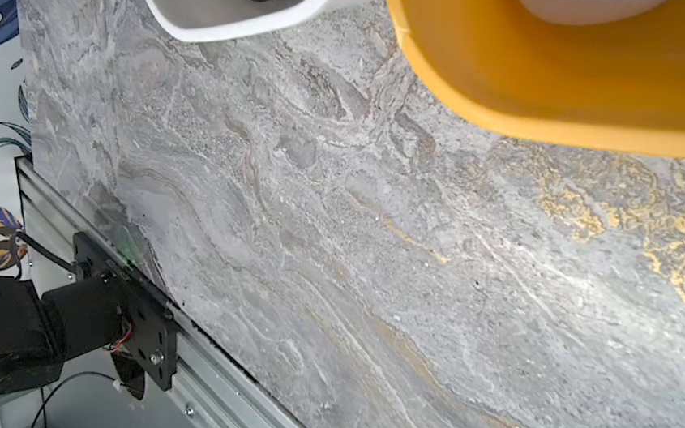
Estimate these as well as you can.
Query: Determine whether point [609, 312] or point [3, 293] is closer to the camera. Tell me briefly.
Result: Point [609, 312], I think.
Query: Determine whether point [233, 159] or point [348, 55] is closer to the camera. Tell me briefly.
Result: Point [348, 55], I think.
Query: Determine whether point [127, 199] or point [614, 245] is closer to the camera. Tell me briefly.
Result: Point [614, 245], I think.
Query: Point [430, 106] — depth? A rough figure will do. Tell me briefly.
Result: 24 cm from the camera.
Query: Estimate, in the real 3D scene, the distance from point [430, 106] to point [609, 312]. A rough figure will do. Answer in a sentence.
Result: The distance is about 10 cm.
